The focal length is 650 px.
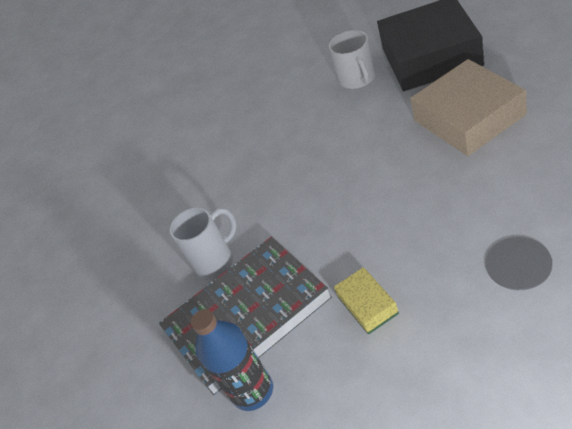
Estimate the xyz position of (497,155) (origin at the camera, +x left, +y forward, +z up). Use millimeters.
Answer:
(-373, 1134, 105)

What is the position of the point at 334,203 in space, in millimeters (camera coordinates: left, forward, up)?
(-88, 1170, 20)

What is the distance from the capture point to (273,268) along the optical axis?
107.5cm

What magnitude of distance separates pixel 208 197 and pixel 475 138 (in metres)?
0.513

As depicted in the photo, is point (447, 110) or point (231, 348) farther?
point (447, 110)

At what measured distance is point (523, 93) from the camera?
1.137 metres

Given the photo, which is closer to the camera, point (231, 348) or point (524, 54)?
point (231, 348)

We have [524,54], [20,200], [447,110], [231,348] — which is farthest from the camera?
[20,200]

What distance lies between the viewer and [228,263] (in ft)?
3.716

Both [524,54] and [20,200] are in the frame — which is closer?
[524,54]

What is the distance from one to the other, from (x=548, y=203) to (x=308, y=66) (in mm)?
652

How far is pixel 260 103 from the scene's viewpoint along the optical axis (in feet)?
4.684

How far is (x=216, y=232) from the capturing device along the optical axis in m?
1.092

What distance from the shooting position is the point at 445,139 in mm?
1187

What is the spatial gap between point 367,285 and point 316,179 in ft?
0.970

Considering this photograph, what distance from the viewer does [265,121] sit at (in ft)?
4.532

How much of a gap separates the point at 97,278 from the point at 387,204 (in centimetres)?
54.7

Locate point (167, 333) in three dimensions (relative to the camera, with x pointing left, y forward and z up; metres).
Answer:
(0.189, 1.050, -0.191)

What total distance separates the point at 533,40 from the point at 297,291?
2.418 ft

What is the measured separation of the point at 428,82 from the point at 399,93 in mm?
61

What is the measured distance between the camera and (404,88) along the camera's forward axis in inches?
51.66

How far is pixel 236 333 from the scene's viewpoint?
33.92 inches

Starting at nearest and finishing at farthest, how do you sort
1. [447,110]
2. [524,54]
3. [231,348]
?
[231,348] → [447,110] → [524,54]
